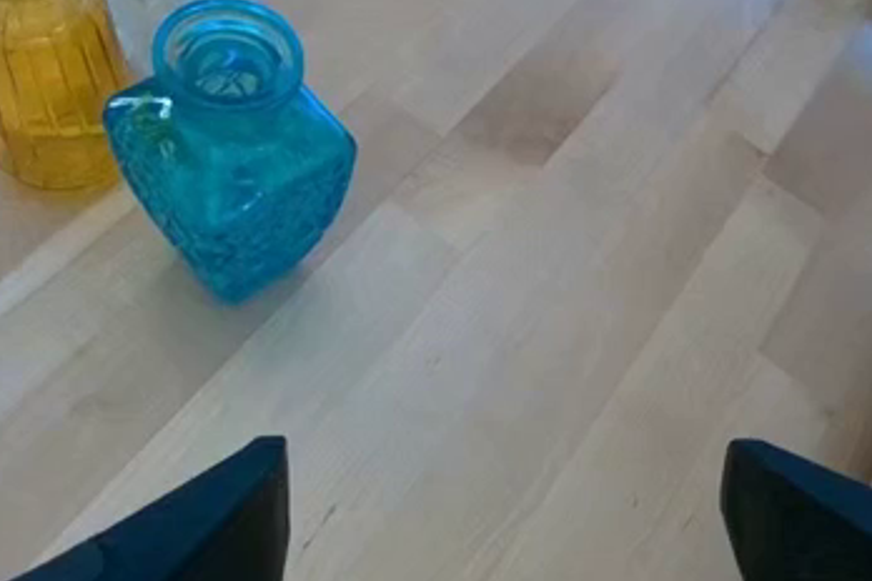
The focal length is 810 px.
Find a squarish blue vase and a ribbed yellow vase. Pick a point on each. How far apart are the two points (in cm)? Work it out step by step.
Squarish blue vase: at (231, 151), depth ≈ 26.9 cm
Ribbed yellow vase: at (31, 51), depth ≈ 29.2 cm
Difference in the image plane ≈ 8.9 cm
Depth difference = 29.2 − 26.9 = 2.3 cm
Distance = √(difference in the image plane² + depth difference²) = √(8.9² + 2.3²) = 9.2 cm
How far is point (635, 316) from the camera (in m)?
0.396
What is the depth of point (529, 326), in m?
0.381
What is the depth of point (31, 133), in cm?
32.4
